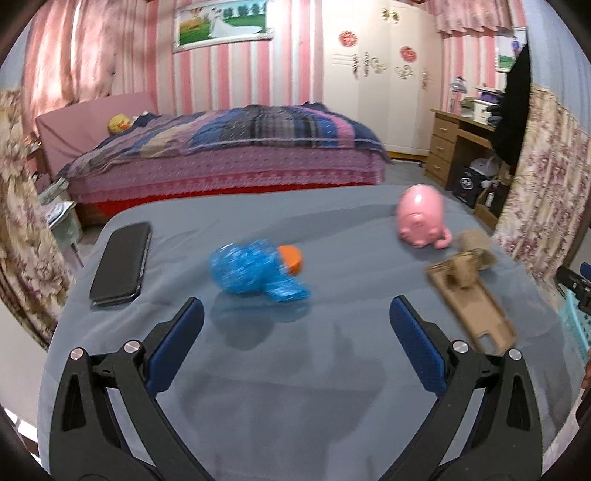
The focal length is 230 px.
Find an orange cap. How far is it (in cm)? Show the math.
Pixel: (291, 259)
Edges: (286, 245), (299, 272)
Apparent size = √((299 − 286)² + (272 − 245)²) = 30 px
Physical size ≈ 3.8 cm
Distance from the camera = focal length × physical size / apparent size = 230 × 3.8 / 30 = 29.1 cm
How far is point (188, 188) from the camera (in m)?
1.12
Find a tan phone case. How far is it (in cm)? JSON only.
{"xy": [477, 311], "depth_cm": 19.7}
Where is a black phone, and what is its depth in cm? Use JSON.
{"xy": [121, 265], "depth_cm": 23.9}
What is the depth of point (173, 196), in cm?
113.6
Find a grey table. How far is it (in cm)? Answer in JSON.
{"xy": [296, 389], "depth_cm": 15.3}
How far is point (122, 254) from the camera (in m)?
0.25
